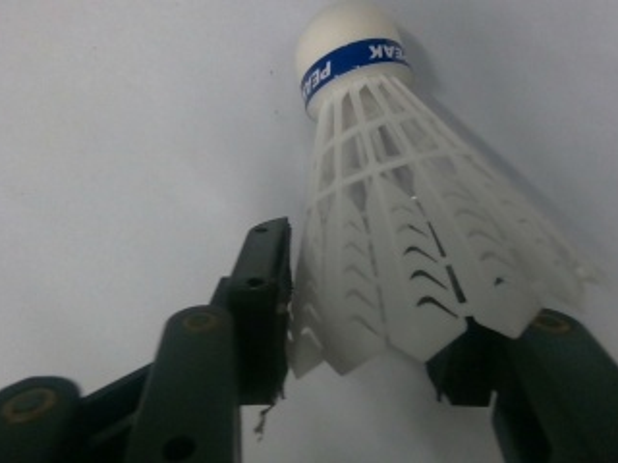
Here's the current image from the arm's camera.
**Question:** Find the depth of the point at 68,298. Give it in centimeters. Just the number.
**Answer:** 13.0

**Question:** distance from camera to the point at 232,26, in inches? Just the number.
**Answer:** 4.5

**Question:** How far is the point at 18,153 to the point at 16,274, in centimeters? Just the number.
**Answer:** 3.8

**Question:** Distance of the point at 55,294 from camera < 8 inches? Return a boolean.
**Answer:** True

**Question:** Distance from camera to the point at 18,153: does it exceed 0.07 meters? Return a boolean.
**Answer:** True

